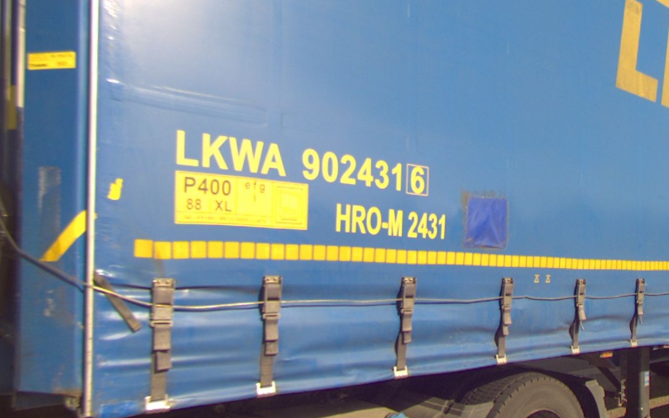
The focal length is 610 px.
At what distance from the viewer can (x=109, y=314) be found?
6.13 feet

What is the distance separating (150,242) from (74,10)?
2.27ft

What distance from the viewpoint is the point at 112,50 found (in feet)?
6.38

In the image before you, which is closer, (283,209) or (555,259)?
(283,209)

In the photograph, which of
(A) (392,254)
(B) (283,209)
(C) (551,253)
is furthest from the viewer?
(C) (551,253)

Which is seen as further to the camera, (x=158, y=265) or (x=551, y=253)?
(x=551, y=253)

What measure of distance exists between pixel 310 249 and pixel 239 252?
34 cm

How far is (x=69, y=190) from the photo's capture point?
1.95 metres

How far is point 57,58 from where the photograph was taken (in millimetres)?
1973

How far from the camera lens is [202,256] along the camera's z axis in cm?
203

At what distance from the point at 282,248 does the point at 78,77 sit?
0.86 m

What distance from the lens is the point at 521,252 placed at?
2.79 meters

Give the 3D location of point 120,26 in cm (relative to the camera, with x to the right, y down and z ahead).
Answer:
(-62, -51, 196)

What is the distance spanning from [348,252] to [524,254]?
823 millimetres

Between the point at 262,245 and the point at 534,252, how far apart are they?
4.27 feet

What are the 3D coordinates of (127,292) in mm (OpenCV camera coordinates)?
(-598, 244, 1886)

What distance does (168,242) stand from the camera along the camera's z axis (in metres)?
1.94

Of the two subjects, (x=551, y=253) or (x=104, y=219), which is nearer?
(x=104, y=219)

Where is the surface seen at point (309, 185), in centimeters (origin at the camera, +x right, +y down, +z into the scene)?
(-9, -8, 240)

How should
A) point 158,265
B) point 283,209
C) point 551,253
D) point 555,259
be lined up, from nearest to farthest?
1. point 158,265
2. point 283,209
3. point 551,253
4. point 555,259

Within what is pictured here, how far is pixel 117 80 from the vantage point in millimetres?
1945

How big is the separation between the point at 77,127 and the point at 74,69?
6.6 inches

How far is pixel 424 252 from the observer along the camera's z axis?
2464mm
